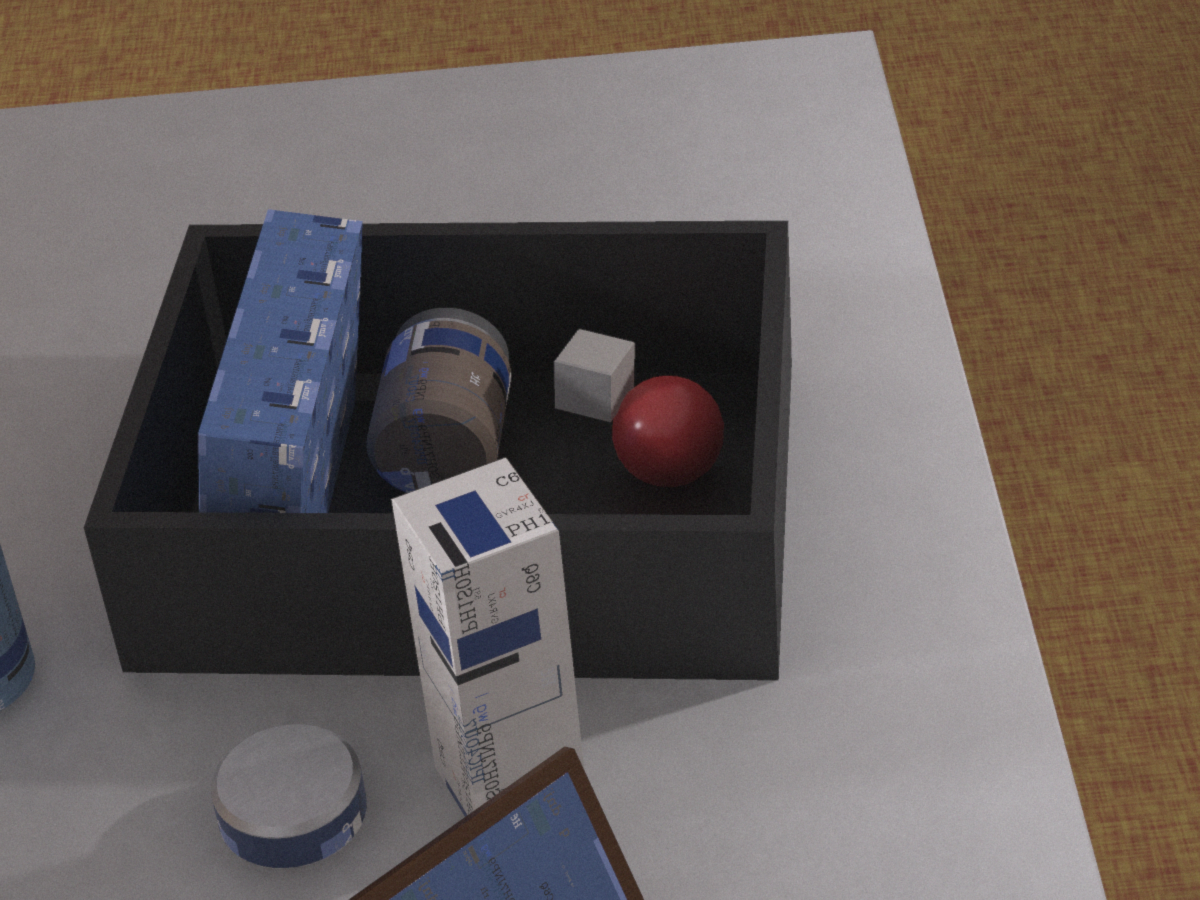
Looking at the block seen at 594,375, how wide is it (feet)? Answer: Approximately 0.2 ft.
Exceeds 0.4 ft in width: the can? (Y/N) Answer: N.
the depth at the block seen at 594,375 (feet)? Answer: Approximately 5.3 ft.
